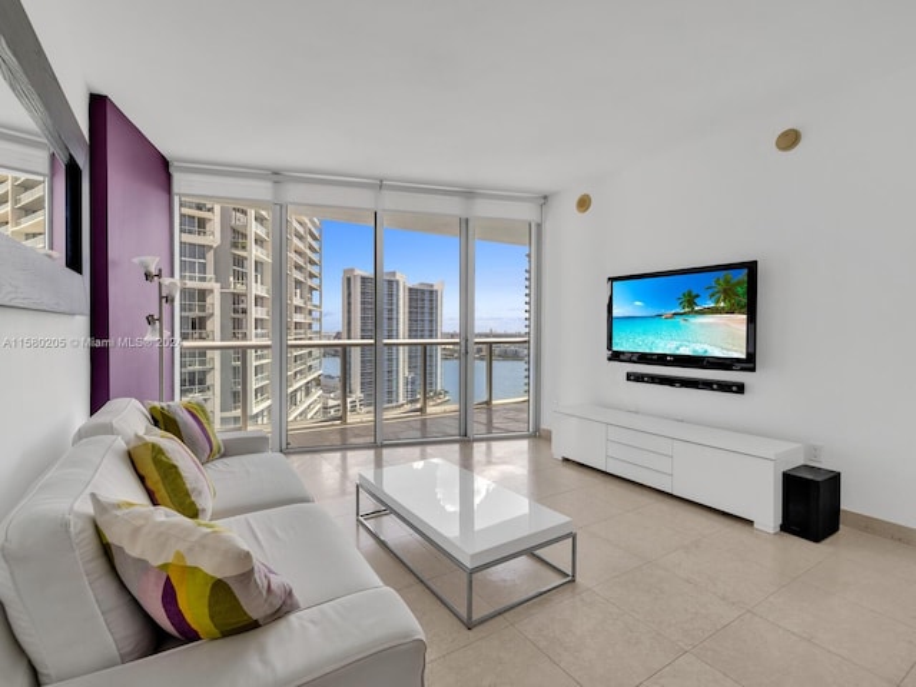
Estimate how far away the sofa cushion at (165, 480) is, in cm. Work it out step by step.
Endpoints: (154, 430), (204, 520)
True size ≈ 36.3 cm
Size in pixels = sqrt((204 - 154)^2 + (520 - 430)^2) = 103 px
Focal length ≈ 480 px
Depth = focal length * true size / size in pixels = 480 * 36.3 / 103 = 169.2 cm
